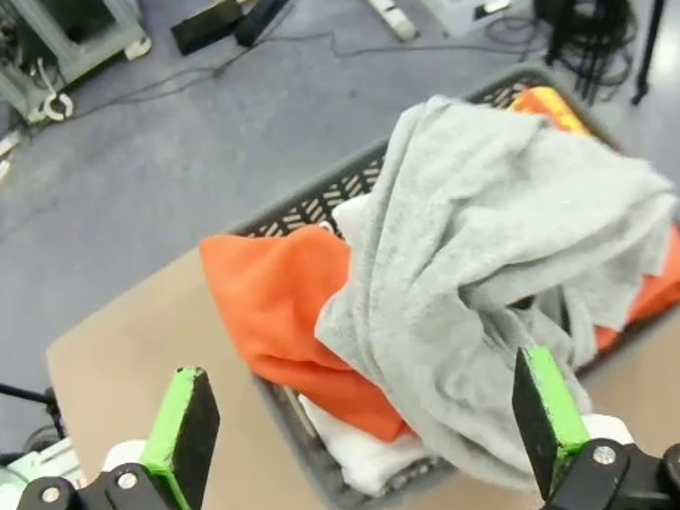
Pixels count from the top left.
Looking at the point at 632,149 and the point at 183,473, the camera sits closer to the point at 183,473.
Looking at the point at 186,431 and the point at 220,451, what sits nearer the lens is the point at 186,431.
In this image, the depth of the point at 121,476 is roughly 97 millimeters.
Of the point at 536,403 and the point at 304,106, the one in front from the camera's view is the point at 536,403.
